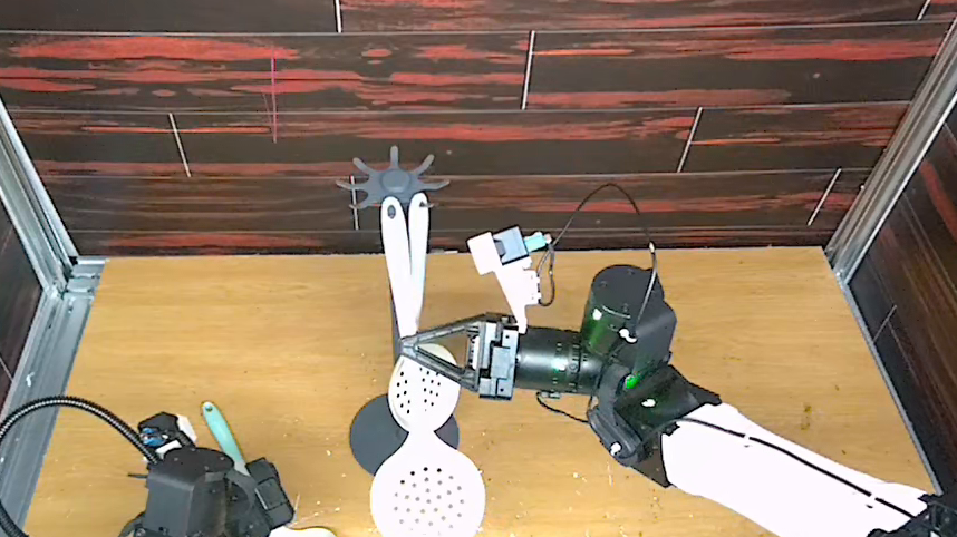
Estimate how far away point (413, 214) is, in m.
0.727
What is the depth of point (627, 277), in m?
0.652
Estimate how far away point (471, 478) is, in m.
0.737
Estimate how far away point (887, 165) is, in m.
1.091
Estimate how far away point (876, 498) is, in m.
0.509
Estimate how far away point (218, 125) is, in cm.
105.9
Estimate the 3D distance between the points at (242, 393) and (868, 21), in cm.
89.0
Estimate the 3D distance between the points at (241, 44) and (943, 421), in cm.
98.4
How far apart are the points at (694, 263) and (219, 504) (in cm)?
85.3
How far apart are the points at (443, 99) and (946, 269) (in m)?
0.665
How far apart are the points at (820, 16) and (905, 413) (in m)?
0.539
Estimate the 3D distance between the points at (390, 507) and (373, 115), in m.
0.532
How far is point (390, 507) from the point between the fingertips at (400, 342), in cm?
15.1
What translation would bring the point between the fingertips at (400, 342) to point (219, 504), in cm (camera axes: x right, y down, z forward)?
-14.5, 13.0, -8.1
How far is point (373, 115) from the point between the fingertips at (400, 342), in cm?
42.4
